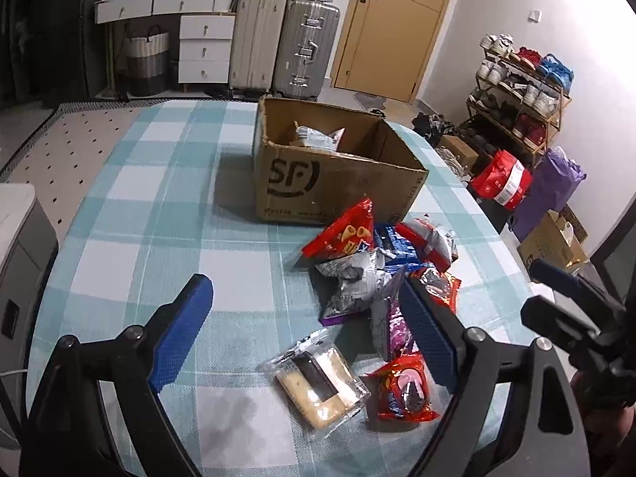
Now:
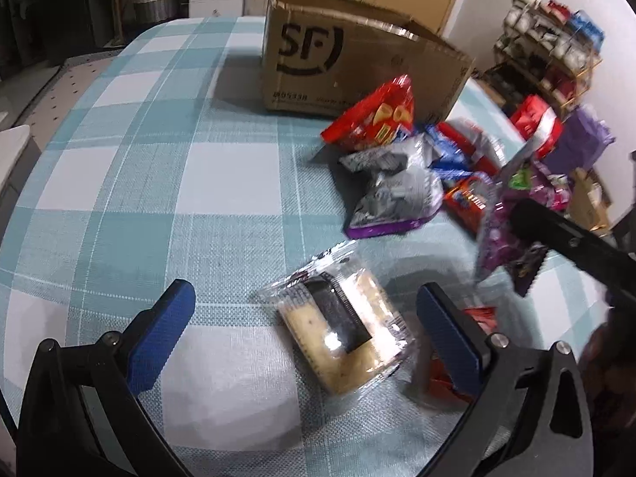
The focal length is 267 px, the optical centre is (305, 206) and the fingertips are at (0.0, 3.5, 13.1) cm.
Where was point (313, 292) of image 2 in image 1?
[299, 365]
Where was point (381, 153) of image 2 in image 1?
[345, 266]
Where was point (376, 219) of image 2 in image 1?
[342, 312]
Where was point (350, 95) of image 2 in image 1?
[325, 209]
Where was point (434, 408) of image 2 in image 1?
[388, 437]
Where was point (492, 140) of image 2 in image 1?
[442, 235]
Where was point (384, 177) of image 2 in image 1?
[347, 283]
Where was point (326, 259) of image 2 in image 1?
[306, 342]
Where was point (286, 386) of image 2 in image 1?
[282, 424]
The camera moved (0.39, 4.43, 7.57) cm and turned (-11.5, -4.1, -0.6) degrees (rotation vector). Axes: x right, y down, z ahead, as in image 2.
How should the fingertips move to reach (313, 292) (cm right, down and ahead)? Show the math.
Same point in image 1: (299, 365)
Lens distortion: too large to triangulate
Depth by eye ≈ 14.1 cm
Right of the camera ≈ 0.4 cm
Down from the camera ≈ 4.7 cm
Offset = (right, down, depth) − fingertips = (0.4, 4.7, 14.1) − (0.0, 3.5, 13.1) = (0.4, 1.2, 1.0) cm
Between the fingers? maybe
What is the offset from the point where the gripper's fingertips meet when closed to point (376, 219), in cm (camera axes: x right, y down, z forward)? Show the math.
Same point in image 1: (342, 312)
Lens distortion: too large to triangulate
Depth by eye ≈ 17.6 cm
Right of the camera = (x − centre x) × depth ÷ focal length = (376 − 305) × 17.6 ÷ 267 = 4.7 cm
Down from the camera = (y − centre y) × depth ÷ focal length = (219 − 206) × 17.6 ÷ 267 = 0.9 cm
Offset = (right, down, depth) − fingertips = (4.7, 0.9, 17.6) − (0.0, 3.5, 13.1) = (4.7, -2.6, 4.5) cm
Between the fingers? no
